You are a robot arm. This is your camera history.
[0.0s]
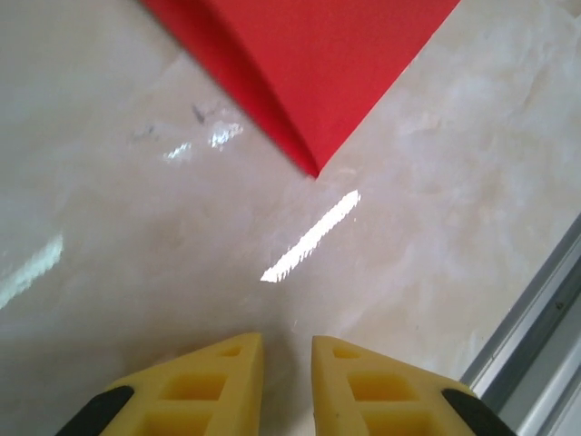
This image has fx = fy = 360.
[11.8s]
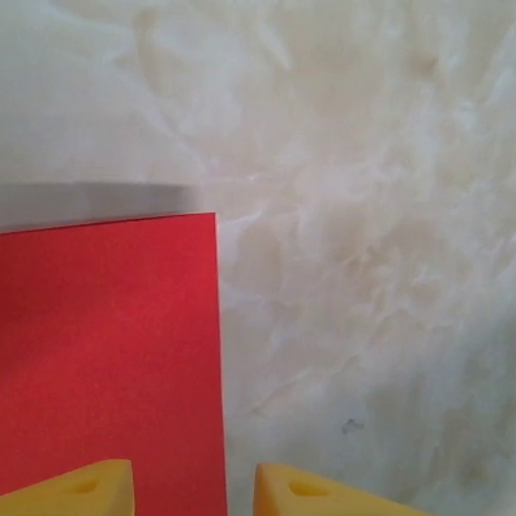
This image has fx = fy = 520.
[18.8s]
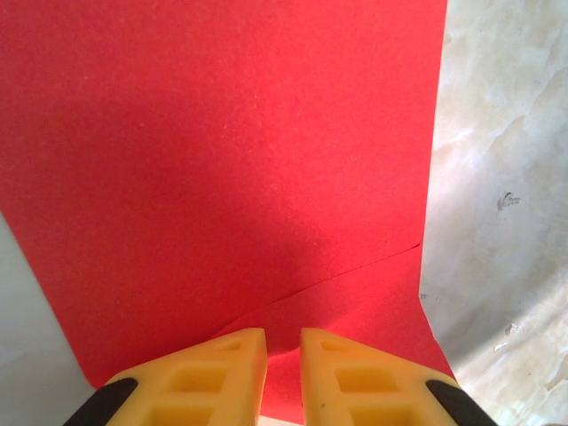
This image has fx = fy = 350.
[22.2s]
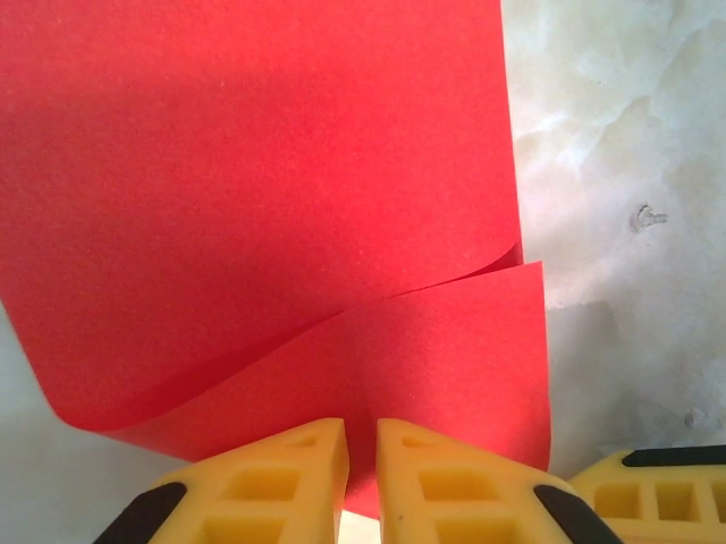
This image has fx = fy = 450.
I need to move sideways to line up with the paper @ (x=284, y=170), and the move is 14 millimetres left.
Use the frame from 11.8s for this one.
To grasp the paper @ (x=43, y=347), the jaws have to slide left.
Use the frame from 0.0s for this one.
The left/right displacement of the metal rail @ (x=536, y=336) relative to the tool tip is 109 millimetres right.
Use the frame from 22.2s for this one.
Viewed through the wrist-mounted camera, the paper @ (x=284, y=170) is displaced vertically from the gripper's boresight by 54 millimetres up.
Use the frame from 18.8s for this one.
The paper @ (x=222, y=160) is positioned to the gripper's left.
